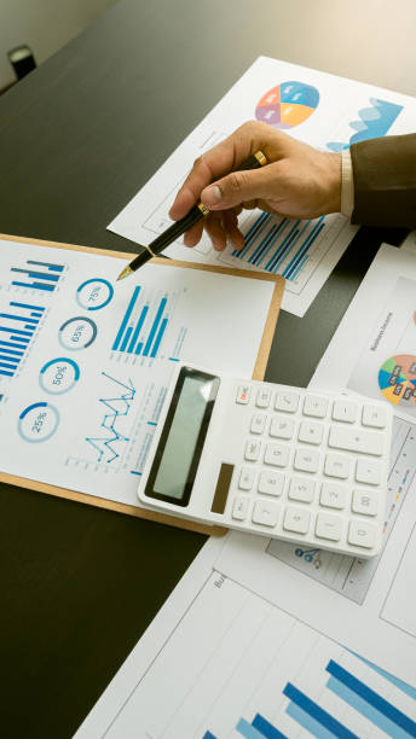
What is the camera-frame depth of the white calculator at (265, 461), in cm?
49.6
